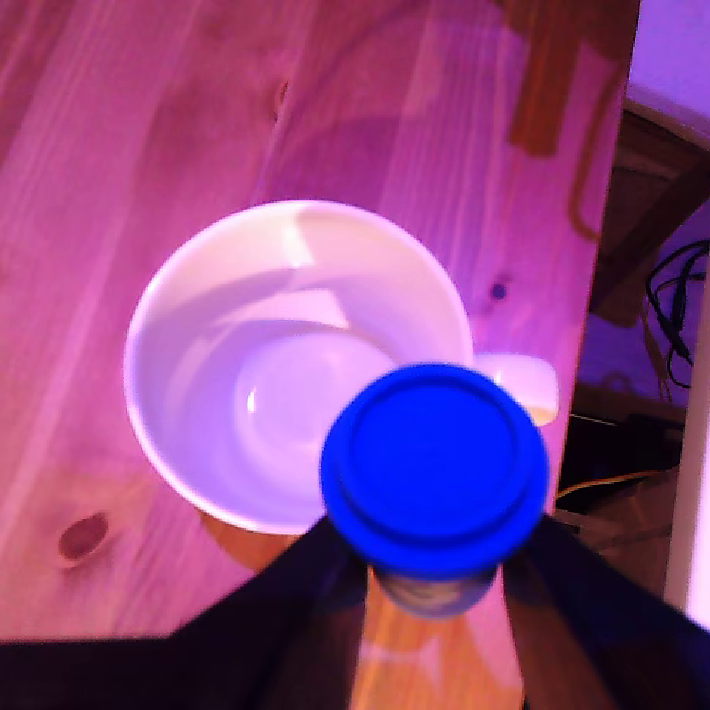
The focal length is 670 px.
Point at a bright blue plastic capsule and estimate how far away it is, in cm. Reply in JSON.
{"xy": [434, 468], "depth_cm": 8.3}
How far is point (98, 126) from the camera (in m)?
0.263
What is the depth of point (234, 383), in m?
0.231
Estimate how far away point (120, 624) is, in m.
0.220
